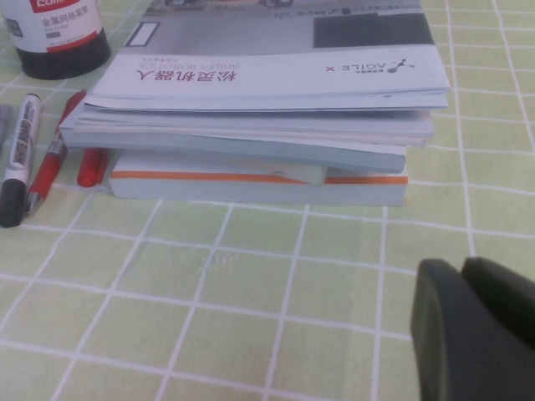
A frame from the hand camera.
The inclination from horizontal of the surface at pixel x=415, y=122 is 12 degrees.
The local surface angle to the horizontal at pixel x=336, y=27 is 2 degrees.
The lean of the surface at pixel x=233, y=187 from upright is 7 degrees.
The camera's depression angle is 42 degrees.
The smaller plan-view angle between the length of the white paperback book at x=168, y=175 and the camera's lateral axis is 6 degrees.
